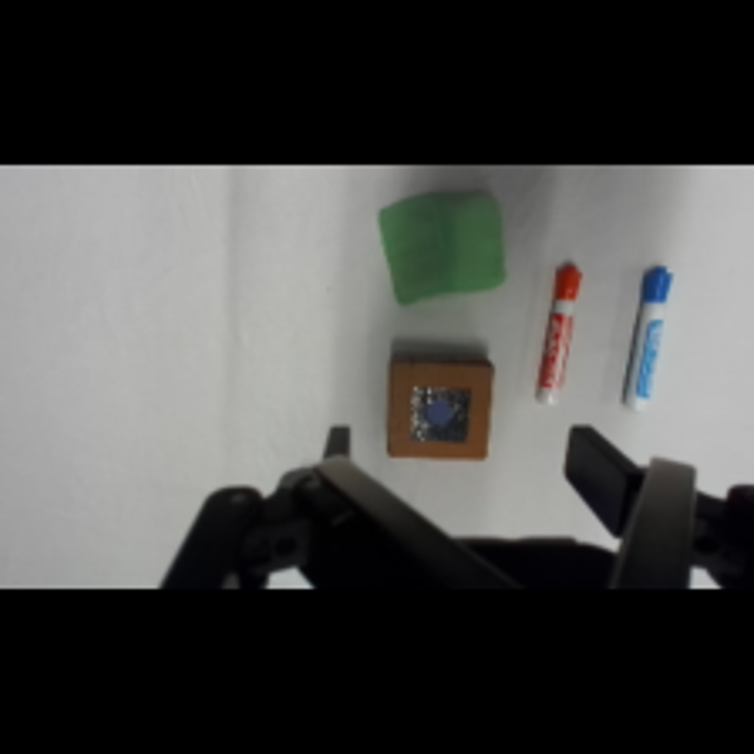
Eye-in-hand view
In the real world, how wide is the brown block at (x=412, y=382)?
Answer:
About 3.5 inches, judging by the image.
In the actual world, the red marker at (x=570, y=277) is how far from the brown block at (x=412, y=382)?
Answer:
I get 6.6 inches.
